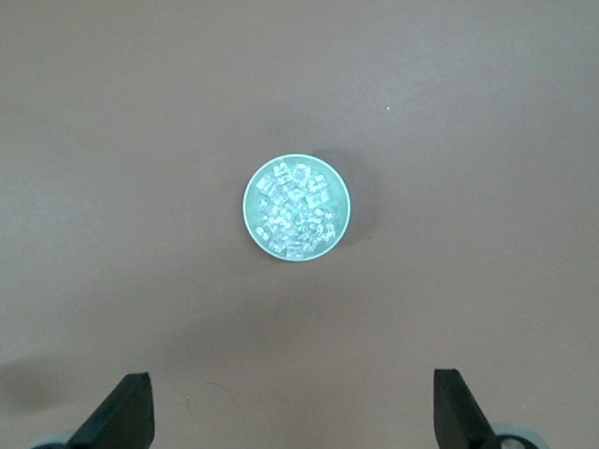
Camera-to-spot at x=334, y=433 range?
about 68.9 cm
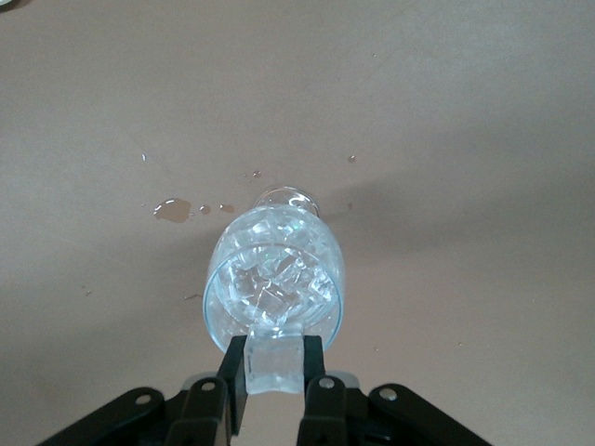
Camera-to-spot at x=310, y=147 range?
about 33.8 cm
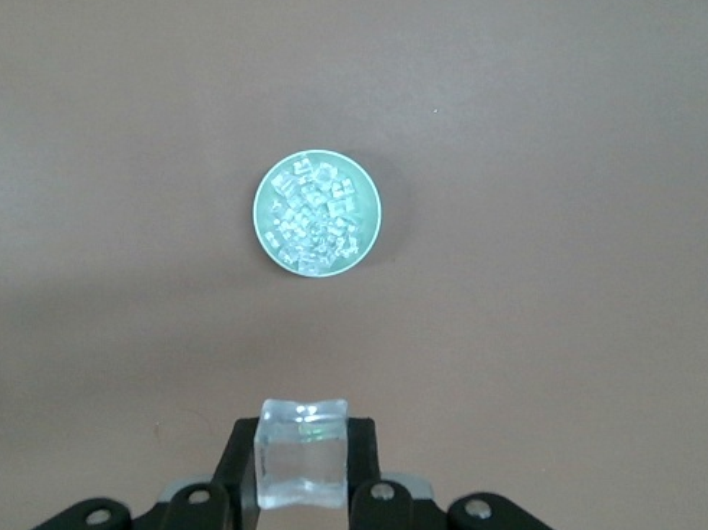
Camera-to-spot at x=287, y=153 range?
about 62.1 cm
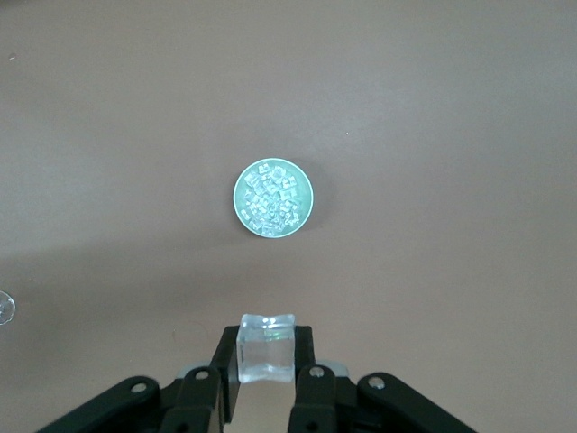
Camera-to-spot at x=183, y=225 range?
about 64.0 cm
